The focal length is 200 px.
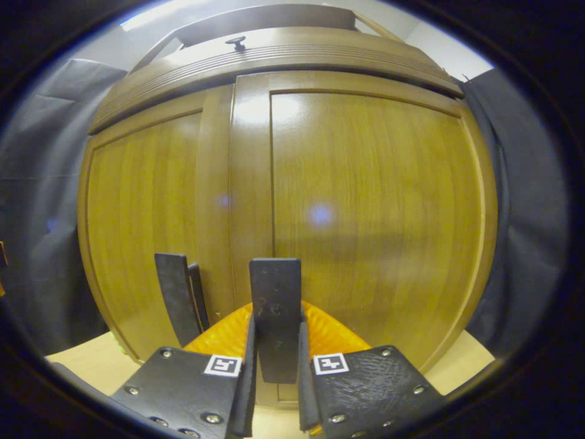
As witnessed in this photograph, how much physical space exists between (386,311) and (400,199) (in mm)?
111

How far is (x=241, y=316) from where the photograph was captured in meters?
0.11

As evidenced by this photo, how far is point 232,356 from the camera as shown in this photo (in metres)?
0.07

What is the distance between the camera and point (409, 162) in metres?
0.14

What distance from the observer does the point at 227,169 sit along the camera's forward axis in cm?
14.7

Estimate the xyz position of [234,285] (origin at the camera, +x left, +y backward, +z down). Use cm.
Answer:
(4.7, -14.8, 6.1)

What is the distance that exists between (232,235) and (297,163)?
8.0 centimetres

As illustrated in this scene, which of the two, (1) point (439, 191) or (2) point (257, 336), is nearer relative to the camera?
(2) point (257, 336)

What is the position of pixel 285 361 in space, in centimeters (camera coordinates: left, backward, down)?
(0.2, -10.0, 11.0)

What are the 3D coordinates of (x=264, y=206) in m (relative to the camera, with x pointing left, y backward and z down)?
(0.021, -0.145, -0.011)

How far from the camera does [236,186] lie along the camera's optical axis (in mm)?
146

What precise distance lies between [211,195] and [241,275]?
0.254 ft

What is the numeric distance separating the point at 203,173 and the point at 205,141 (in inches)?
1.35

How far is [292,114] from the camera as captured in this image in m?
0.14

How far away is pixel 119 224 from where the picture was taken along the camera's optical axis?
15.8 cm

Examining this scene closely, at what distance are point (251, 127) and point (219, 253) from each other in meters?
0.12

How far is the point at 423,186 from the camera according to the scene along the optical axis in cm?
13.8

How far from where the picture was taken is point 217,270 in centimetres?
14.8

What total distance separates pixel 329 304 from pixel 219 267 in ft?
0.32

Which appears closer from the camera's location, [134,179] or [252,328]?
[252,328]

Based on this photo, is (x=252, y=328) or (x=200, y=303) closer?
(x=252, y=328)
